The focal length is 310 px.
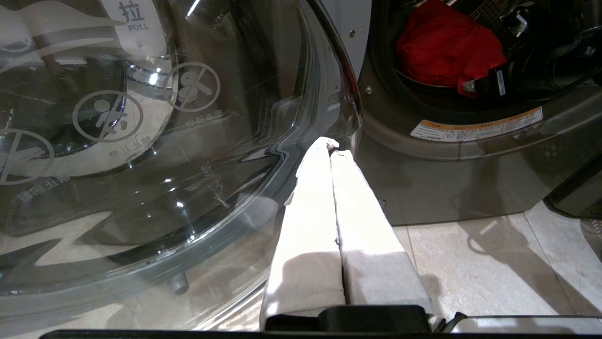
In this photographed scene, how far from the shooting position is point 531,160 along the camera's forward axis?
2.007 feet

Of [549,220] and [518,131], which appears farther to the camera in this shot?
[549,220]

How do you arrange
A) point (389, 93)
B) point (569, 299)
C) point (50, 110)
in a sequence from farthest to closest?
point (569, 299) → point (389, 93) → point (50, 110)

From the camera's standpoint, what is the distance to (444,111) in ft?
1.747

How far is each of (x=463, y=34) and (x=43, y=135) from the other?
672mm

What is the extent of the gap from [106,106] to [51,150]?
0.056 metres

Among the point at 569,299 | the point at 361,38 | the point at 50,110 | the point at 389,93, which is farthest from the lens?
the point at 569,299

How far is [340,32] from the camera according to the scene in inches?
12.13

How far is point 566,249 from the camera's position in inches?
30.09

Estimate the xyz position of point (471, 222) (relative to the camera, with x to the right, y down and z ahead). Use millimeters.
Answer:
(452, 134, 809)

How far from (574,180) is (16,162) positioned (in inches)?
40.28

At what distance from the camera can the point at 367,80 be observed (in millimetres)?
471

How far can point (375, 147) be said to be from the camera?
54.6 centimetres

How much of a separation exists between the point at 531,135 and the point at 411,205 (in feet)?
0.876

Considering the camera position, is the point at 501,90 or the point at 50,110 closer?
the point at 50,110

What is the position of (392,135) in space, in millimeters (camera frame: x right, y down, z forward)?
(166, -65, 552)

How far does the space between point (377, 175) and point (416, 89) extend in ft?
0.582

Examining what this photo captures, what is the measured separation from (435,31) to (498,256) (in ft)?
1.824

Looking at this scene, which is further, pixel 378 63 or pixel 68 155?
pixel 378 63

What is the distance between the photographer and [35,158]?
246 millimetres

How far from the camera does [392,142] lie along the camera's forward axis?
552 millimetres

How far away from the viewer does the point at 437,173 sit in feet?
2.022

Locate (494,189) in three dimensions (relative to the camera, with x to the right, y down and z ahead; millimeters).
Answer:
(438, 41, 689)
